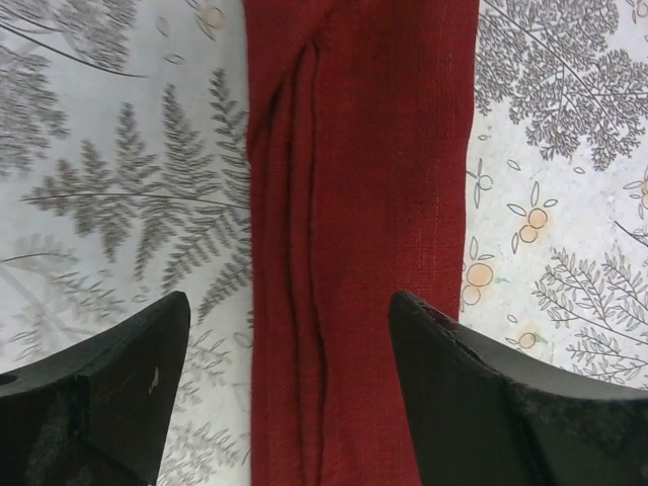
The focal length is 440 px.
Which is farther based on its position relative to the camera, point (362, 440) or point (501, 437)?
point (362, 440)

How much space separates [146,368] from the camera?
0.342 ft

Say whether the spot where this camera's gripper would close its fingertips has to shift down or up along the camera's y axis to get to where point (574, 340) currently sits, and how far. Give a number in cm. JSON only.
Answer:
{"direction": "down", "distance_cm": 2.8}

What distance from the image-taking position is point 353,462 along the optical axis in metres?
0.183

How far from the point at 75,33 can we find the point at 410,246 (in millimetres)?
149

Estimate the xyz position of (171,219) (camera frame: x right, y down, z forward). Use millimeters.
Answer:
(-61, -10, 171)

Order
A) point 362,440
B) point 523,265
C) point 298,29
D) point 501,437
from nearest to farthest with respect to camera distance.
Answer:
point 501,437 → point 298,29 → point 362,440 → point 523,265

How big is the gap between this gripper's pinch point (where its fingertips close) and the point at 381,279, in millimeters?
44

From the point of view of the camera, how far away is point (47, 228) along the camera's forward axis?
16.1cm

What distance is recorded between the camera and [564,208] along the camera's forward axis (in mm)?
208

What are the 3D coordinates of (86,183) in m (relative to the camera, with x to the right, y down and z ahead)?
(-0.092, -0.023, 0.162)

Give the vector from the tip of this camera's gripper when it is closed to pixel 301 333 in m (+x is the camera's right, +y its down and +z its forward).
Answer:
(0.003, 0.015, 0.022)

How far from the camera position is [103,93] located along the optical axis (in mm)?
159

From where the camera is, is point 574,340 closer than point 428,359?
No

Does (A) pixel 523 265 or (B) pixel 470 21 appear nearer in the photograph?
(B) pixel 470 21

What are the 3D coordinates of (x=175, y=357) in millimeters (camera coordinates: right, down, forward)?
(-46, 35, 130)

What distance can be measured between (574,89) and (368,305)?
132 mm

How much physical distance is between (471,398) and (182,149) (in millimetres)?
135

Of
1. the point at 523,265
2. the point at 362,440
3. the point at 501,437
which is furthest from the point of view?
the point at 523,265

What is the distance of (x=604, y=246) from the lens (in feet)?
0.709

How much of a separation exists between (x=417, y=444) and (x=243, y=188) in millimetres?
111

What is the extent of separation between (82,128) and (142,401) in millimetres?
111

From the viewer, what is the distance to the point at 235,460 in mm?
194

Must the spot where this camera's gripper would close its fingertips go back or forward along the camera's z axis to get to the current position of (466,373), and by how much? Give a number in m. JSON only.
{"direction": "back", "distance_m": 0.061}

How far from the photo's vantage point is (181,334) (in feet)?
0.453

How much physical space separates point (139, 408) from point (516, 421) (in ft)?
0.262

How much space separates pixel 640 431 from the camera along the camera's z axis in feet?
0.159
